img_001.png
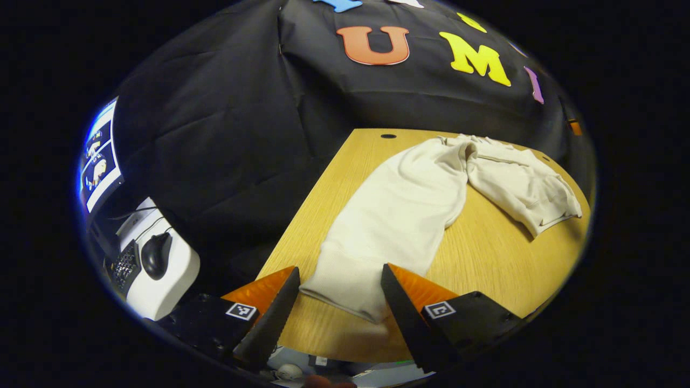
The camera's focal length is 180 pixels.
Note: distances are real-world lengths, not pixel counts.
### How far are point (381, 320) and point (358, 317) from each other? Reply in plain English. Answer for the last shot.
The vector from point (381, 320) to point (358, 317) has a length of 18 millimeters.

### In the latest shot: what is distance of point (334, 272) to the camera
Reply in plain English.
Relative to the camera, point (334, 272) sits at a depth of 130 millimeters.

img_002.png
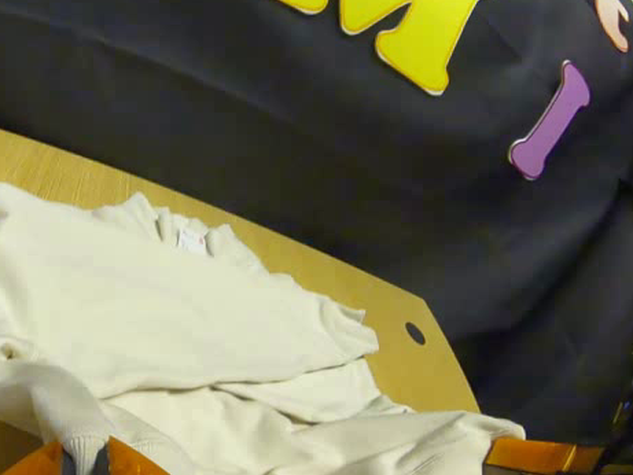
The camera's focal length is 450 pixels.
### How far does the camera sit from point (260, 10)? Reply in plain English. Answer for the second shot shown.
The depth of point (260, 10) is 494 millimeters.

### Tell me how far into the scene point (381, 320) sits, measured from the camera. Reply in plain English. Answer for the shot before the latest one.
The distance between the lens and point (381, 320) is 95 millimeters.

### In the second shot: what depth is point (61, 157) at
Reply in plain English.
Along the camera's viewing axis, point (61, 157) is 472 millimeters out.

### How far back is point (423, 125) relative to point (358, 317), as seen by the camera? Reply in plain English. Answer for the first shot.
Seen from the camera, point (423, 125) lies further off than point (358, 317) by about 483 millimeters.

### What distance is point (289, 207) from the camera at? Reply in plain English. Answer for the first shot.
The scene depth at point (289, 207) is 756 millimeters.

